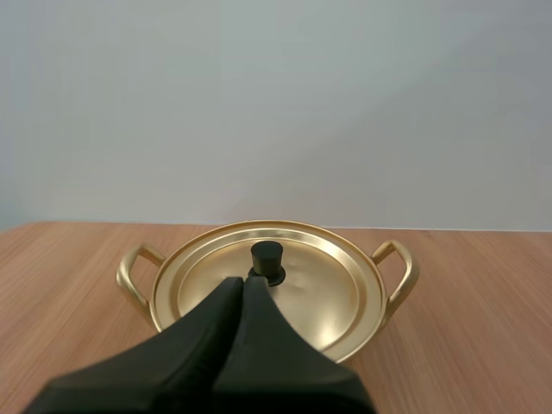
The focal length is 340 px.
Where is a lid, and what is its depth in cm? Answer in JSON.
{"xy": [326, 285], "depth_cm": 24.8}
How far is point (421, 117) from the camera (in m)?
0.383
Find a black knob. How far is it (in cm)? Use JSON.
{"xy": [267, 252], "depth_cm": 23.6}
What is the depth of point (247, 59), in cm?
35.1
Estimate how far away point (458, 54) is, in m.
0.352
